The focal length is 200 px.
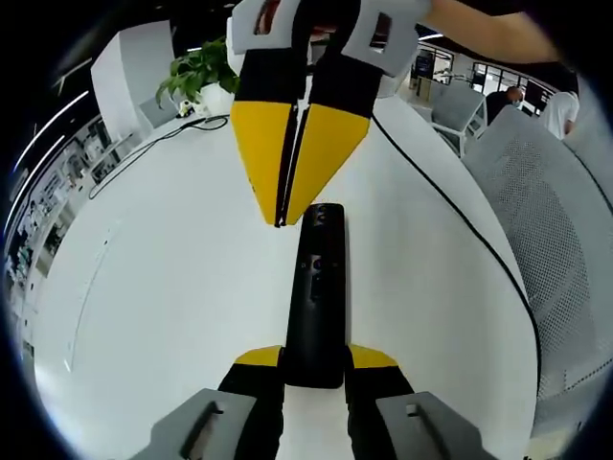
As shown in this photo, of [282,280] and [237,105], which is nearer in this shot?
[237,105]

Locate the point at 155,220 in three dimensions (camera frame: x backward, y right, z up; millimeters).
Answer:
(-220, -231, 35)

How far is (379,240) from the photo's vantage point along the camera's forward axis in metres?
0.18

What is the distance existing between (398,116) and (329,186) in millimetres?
361

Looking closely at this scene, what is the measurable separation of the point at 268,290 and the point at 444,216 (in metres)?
0.20

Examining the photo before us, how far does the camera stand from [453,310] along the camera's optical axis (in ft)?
0.43

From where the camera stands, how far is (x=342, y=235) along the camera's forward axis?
16.7 cm

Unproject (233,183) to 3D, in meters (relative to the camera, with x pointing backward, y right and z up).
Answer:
(-0.247, -0.113, 0.083)

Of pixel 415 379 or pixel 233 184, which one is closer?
pixel 415 379

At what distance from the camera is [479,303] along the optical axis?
5.20 inches

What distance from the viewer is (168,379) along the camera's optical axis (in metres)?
0.10

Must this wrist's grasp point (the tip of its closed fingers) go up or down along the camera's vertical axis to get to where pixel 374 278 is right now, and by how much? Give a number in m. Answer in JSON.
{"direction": "up", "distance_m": 0.024}

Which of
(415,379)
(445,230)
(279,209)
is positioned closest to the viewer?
(279,209)

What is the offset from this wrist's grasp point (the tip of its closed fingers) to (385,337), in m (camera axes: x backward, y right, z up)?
(-0.003, 0.051, -0.015)

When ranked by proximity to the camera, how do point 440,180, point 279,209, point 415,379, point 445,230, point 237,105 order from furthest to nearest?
point 440,180, point 445,230, point 415,379, point 279,209, point 237,105

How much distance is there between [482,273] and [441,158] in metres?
0.22

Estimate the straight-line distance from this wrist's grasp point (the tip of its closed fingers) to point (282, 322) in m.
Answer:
0.03

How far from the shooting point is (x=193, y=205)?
0.747ft

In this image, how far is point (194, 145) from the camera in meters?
0.37

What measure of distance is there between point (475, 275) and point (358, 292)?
119 millimetres

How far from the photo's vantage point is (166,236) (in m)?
0.20

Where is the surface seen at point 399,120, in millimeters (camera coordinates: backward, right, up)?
(-383, 195, 294)

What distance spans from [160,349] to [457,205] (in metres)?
0.35

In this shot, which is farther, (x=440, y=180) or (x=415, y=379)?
(x=440, y=180)

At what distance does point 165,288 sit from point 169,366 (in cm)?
7.8

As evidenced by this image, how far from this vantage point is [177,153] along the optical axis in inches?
14.26

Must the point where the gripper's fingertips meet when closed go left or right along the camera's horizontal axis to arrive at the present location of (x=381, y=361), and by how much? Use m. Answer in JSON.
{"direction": "right", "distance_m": 0.032}
